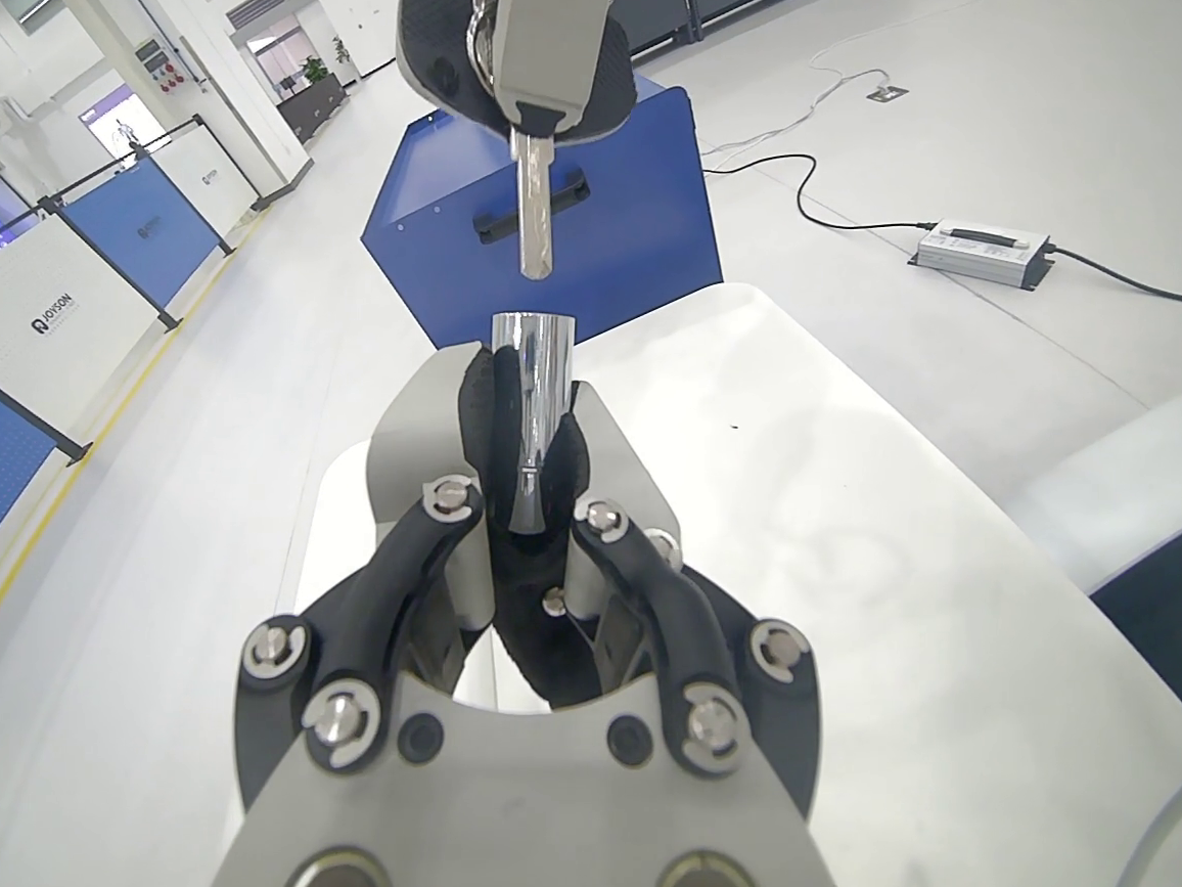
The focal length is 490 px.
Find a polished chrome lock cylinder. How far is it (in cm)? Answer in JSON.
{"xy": [529, 399], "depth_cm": 10.9}
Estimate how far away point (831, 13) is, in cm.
297.1
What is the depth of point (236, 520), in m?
1.726
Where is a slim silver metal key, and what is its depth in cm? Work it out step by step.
Pixel: (535, 205)
Edge pixels: (532, 137), (532, 279)
Span in the image = 279 - 137 = 142 px
True span: about 3.2 cm
Depth = focal length * true span / span in the image = 490 * 3.2 / 142 = 11.0 cm
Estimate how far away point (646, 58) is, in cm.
377.2
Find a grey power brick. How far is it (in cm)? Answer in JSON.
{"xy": [984, 248], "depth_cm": 115.9}
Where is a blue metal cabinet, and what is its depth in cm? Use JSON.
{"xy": [437, 198], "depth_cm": 62.3}
